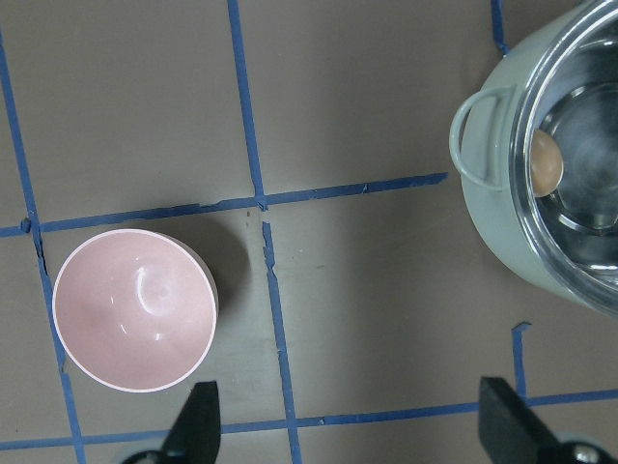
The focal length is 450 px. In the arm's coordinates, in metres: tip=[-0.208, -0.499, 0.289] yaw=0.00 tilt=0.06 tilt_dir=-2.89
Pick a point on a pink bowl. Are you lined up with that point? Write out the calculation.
Pink bowl: at (136, 292)
Going straight down, the gripper lands at: (340, 256)
Offset right in the picture ≈ -0.208 m
Offset up in the picture ≈ -0.037 m
Picture right, in the arm's axes = (cos(yaw), sin(yaw)) = (cos(0.00), sin(0.00)) = (1.000, 0.000)
Picture up, in the arm's axes = (-sin(yaw), cos(yaw)) = (0.000, 1.000)
Move = offset right * picture right + offset up * picture up = -0.208 * (1.000, 0.000) + (-0.037) * (0.000, 1.000) = (-0.208, -0.037) m
Target = tip + move = (-0.208, -0.499) + (-0.208, -0.037) = (-0.416, -0.536) m
Length of the move = sqrt((-0.208)^2 + (-0.037)^2) = 0.211 m
Lined up (within 0.02 m)? 0.211 >= 0.02, so no
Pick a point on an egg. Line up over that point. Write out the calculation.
Egg: at (546, 157)
Going straight down, the gripper lands at: (340, 256)
Offset right in the picture ≈ 0.161 m
Offset up in the picture ≈ 0.093 m
Picture right, in the arm's axes = (cos(yaw), sin(yaw)) = (cos(0.00), sin(0.00)) = (1.000, 0.000)
Picture up, in the arm's axes = (-sin(yaw), cos(yaw)) = (0.000, 1.000)
Move = offset right * picture right + offset up * picture up = 0.161 * (1.000, 0.000) + 0.093 * (0.000, 1.000) = (0.161, 0.093) m
Target = tip + move = (-0.208, -0.499) + (0.161, 0.093) = (-0.047, -0.406) m
Length of the move = sqrt(0.161^2 + 0.093^2) = 0.186 m
Lined up before moving (within 0.02 m)? 0.186 >= 0.02, so no
